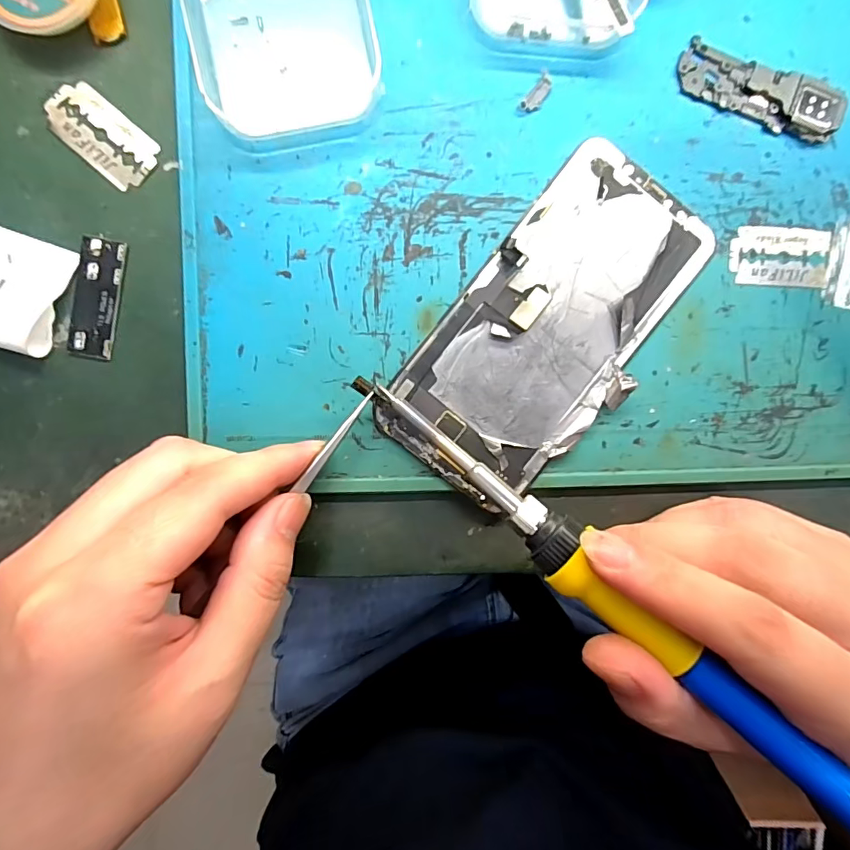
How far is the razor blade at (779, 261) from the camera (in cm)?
18.5
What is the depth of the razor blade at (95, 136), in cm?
17.7
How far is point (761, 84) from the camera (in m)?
0.18
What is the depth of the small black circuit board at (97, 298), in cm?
17.8
